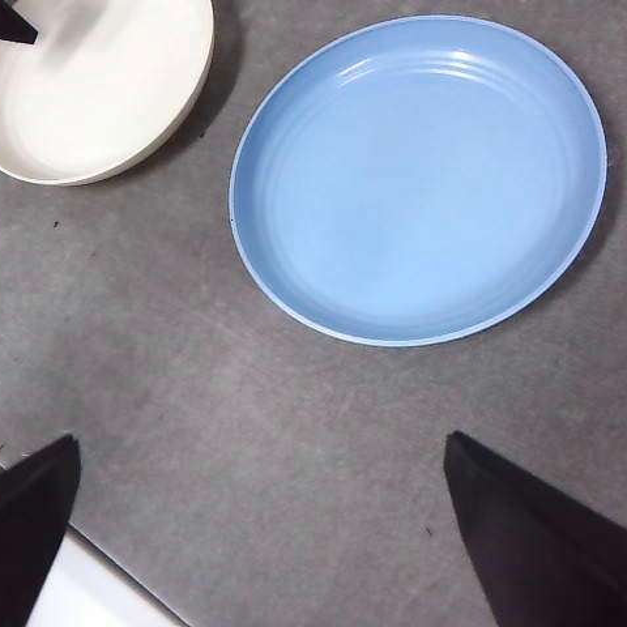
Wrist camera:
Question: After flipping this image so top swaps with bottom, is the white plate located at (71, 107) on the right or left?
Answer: left

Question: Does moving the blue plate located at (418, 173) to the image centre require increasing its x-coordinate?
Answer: no

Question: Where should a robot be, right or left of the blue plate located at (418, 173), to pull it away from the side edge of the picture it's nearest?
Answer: left

